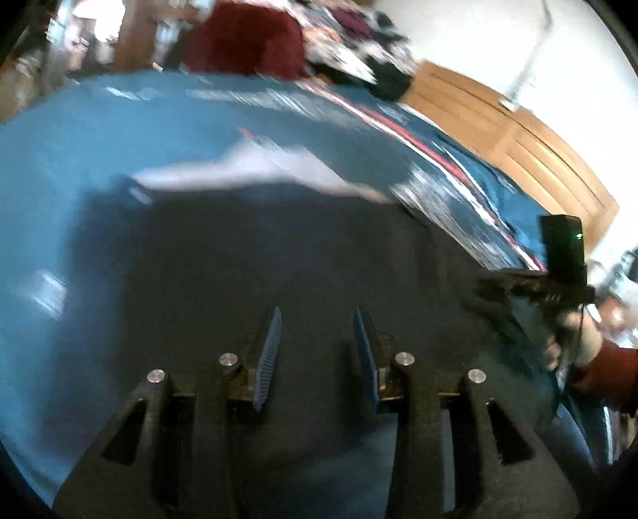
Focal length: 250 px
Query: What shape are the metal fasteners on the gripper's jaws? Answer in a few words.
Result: Small and round
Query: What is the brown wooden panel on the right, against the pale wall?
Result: It looks like the headboard of a bed.
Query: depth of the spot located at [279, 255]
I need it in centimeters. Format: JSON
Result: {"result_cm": 21.0}
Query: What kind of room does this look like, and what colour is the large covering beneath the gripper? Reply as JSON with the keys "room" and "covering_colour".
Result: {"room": "bedroom", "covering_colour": "blue"}
